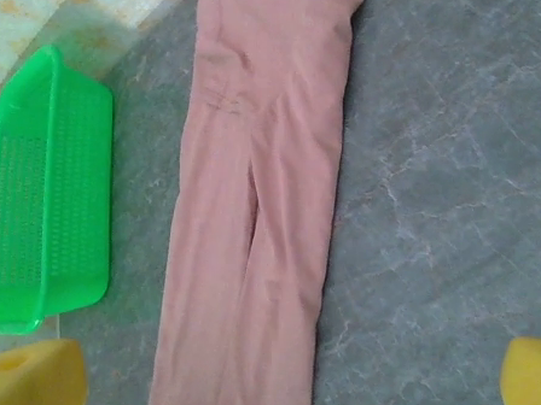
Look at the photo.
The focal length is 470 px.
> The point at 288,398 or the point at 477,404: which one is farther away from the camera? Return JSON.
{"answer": "point at 288,398"}
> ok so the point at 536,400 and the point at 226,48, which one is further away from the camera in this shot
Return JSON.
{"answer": "point at 226,48"}
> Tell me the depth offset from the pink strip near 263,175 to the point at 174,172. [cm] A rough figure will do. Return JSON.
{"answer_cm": 13}
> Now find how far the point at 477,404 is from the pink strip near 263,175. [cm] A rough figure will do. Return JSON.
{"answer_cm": 24}
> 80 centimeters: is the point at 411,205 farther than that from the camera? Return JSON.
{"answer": false}
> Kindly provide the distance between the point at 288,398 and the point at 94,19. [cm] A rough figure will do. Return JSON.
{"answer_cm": 55}
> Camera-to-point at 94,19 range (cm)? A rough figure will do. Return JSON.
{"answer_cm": 64}
